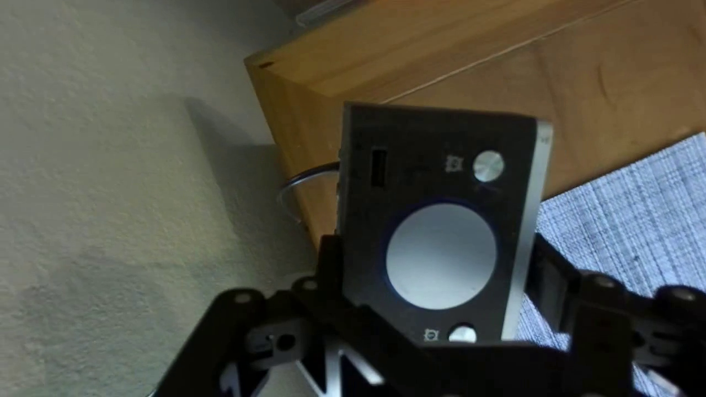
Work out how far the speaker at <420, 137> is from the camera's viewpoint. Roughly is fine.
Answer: 14 centimetres
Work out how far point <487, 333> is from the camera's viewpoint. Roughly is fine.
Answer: 15 centimetres
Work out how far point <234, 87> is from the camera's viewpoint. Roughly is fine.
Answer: 50 centimetres
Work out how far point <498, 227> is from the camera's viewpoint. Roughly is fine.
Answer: 14 centimetres
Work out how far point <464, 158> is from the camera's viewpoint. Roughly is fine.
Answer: 14 centimetres
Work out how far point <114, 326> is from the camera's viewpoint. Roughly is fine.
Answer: 24 centimetres
